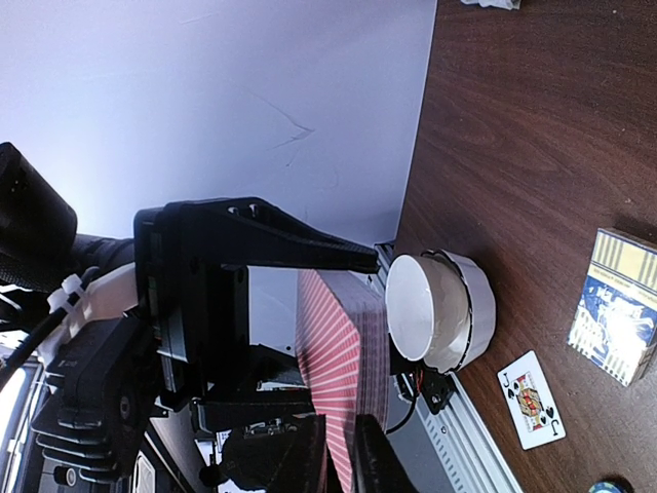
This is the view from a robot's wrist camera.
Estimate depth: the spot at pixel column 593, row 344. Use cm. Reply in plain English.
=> 19.1 centimeters, roughly.
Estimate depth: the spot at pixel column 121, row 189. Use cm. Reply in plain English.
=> 48.1 centimeters, roughly.
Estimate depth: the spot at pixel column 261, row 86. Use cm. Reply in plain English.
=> 44.7 centimeters, roughly.
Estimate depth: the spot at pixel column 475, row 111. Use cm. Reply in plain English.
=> 33.9 centimeters, roughly.
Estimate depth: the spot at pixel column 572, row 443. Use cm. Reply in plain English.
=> 21.3 centimeters, roughly.
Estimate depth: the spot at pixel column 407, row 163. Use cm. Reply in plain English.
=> 55.6 centimeters, roughly.
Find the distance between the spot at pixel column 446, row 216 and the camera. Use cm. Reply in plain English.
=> That's 41.7 centimeters.
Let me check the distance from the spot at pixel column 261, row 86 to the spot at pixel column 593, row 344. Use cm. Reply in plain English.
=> 48.1 centimeters or so.
